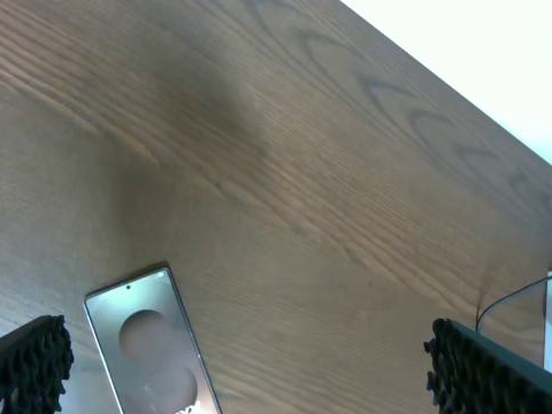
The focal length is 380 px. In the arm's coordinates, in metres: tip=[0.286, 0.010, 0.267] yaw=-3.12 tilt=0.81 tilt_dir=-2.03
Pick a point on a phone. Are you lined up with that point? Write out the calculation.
Phone: pixel (136, 314)
Spot straight below the gripper: (120, 309)
Offset right in the picture ~ 0.014 m
Offset up in the picture ~ -0.003 m
Picture right, in the arm's axes = (cos(yaw), sin(yaw)) = (cos(-3.12), sin(-3.12)) = (-1.000, -0.022)
Picture up, in the arm's axes = (-sin(yaw), cos(yaw)) = (0.022, -1.000)
Move = offset right * picture right + offset up * picture up = 0.014 * (-1.000, -0.022) + (-0.003) * (0.022, -1.000) = (-0.014, 0.003) m
Goal = tip + move = (0.286, 0.010) + (-0.014, 0.003) = (0.272, 0.013) m
Distance to move = sqrt((-0.014)**2 + 0.003**2) = 0.014 m
Lined up (within 0.02 m)? 0.014 < 0.02, so yes
